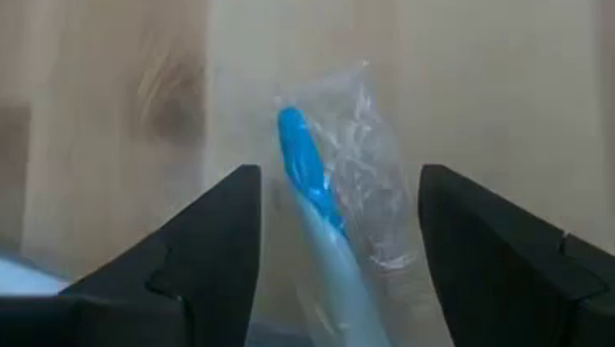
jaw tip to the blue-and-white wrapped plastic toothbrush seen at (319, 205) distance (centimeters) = 1
